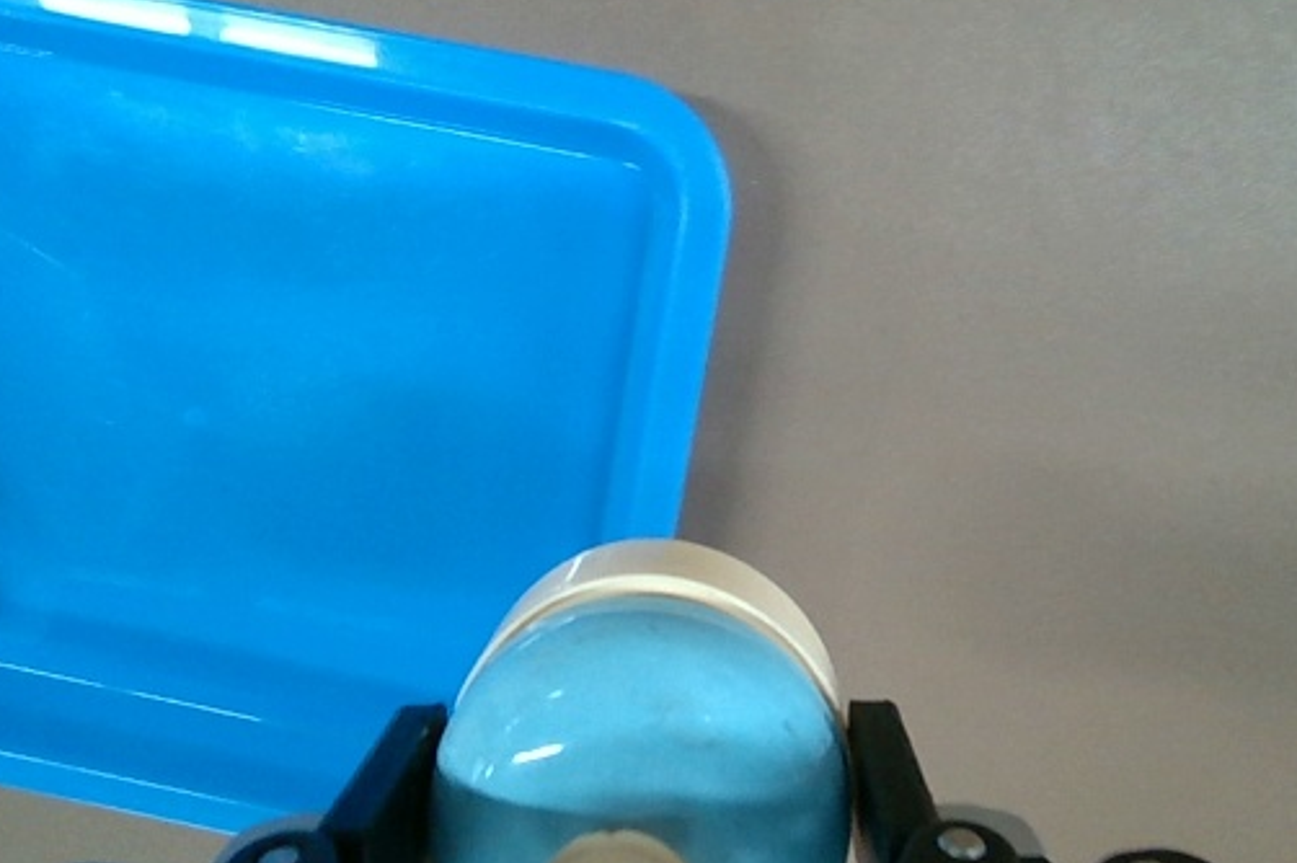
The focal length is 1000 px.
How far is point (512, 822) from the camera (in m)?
0.123
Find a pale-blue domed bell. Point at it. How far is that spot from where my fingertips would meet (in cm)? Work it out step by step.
Where the fingertips would meet: pixel (645, 742), depth ≈ 16.4 cm
Pale-blue domed bell: pixel (642, 776), depth ≈ 12.2 cm
Ahead = object depth - fingertip depth = 12.2 - 16.4 = -4.2 cm
Right of the fingertips ≈ 0.2 cm
Down from the fingertips ≈ -1.1 cm
Distance = √(ahead² + right² + down²) = √((-4.2)² + 0.2² + (-1.1)²) = 4.3 cm
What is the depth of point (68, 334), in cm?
32.8
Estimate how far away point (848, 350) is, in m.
0.311
